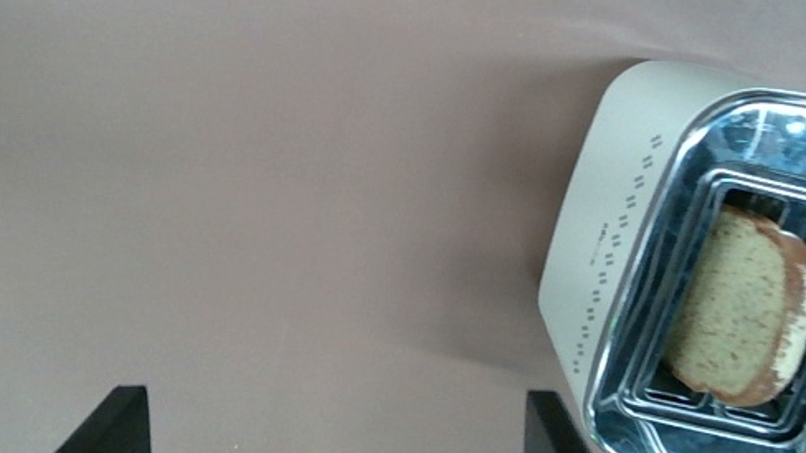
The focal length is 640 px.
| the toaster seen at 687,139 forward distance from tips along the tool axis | 192 millimetres |
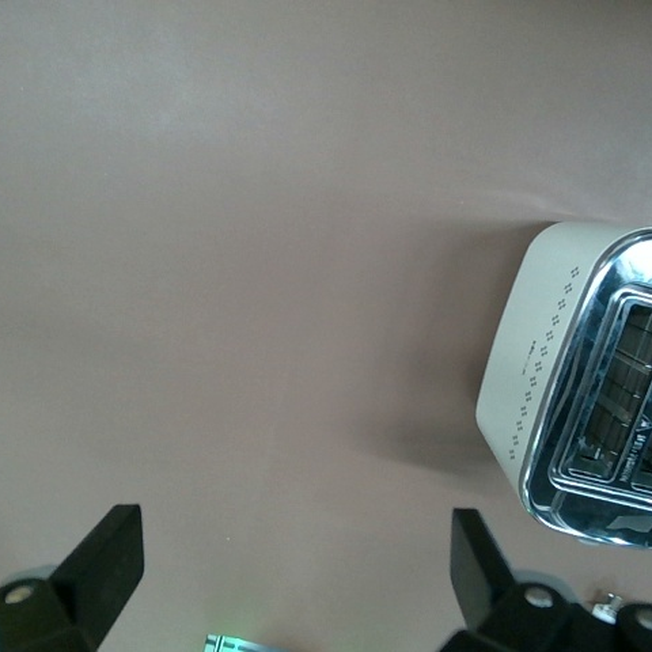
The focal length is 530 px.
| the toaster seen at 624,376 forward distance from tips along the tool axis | 245 millimetres |
